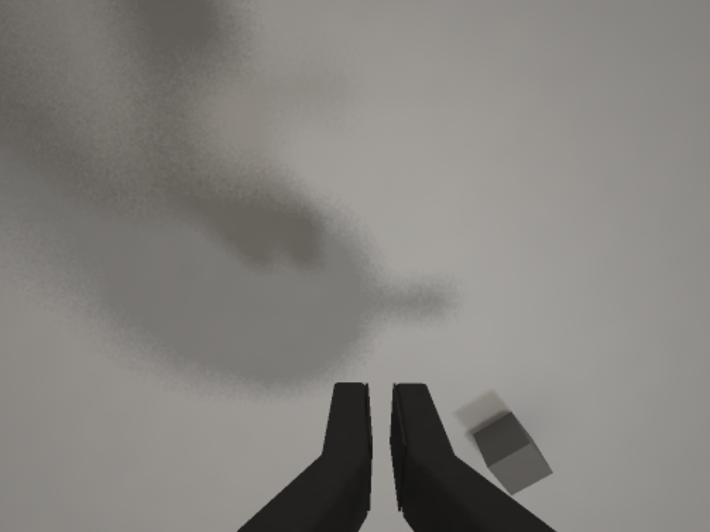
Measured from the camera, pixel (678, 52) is 15.4 centimeters away.
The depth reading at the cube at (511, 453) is 18.2 centimeters.
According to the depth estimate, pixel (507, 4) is 14.7 centimeters from the camera.
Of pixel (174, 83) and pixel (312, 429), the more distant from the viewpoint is pixel (312, 429).
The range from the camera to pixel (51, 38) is 14.2 centimeters.
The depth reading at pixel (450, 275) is 17.6 centimeters.
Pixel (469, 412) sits 19.9 centimeters from the camera.
